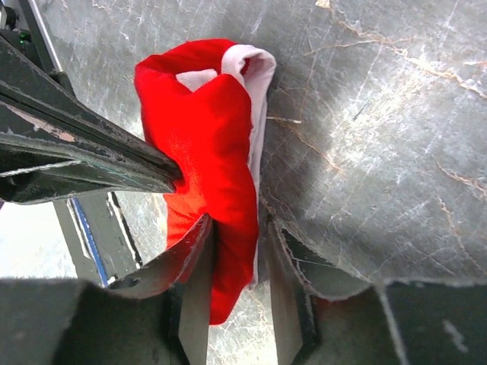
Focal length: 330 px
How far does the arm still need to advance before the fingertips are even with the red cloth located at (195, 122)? 0.5 inches
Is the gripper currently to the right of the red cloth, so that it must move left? yep
